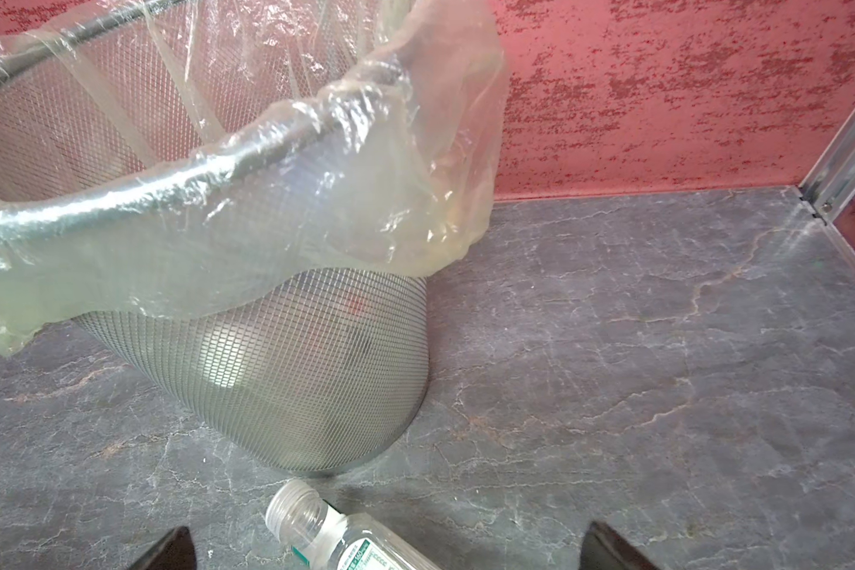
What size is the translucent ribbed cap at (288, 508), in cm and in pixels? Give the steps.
Physical size ≈ 4.1 cm
Edges: (273, 496), (317, 532)
Apparent size = √((317 - 273)² + (532 - 496)²) = 57 px
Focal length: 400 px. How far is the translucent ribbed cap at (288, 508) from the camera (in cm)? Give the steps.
Distance from the camera = focal length × physical size / apparent size = 400 × 4.1 / 57 = 28.8 cm
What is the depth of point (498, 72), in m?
0.19
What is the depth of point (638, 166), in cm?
48.9
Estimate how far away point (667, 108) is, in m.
0.44
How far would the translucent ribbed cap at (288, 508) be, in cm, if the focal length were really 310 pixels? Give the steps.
Distance from the camera = focal length × physical size / apparent size = 310 × 4.1 / 57 = 22.3 cm
